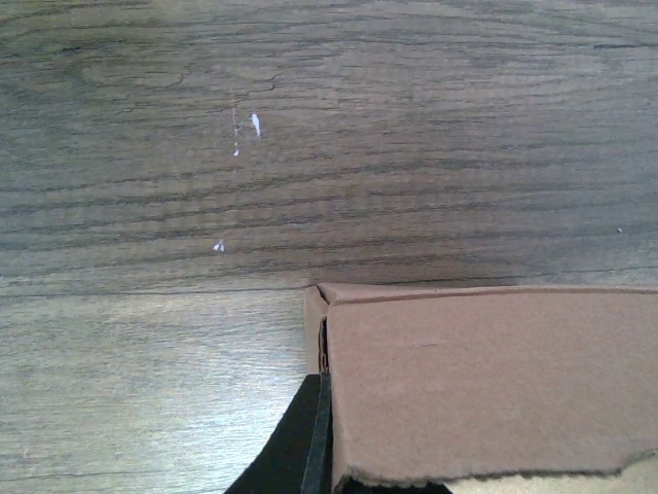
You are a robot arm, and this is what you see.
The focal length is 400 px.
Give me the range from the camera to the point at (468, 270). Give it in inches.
8.3 inches

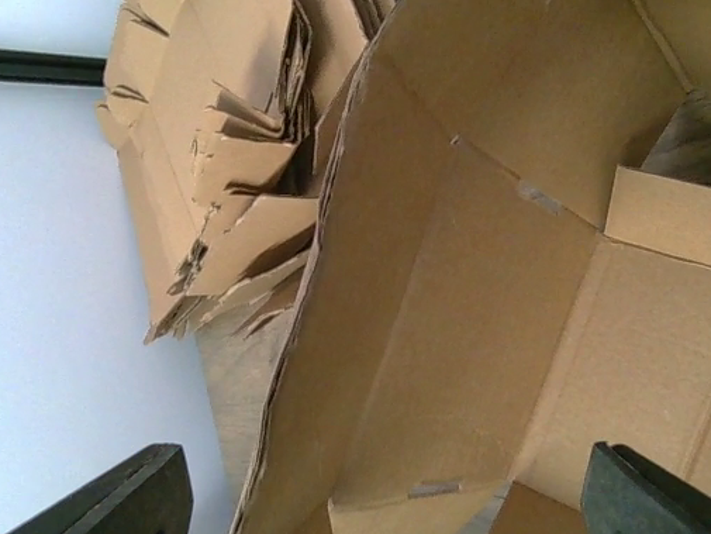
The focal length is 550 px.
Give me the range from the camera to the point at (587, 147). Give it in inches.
6.9 inches

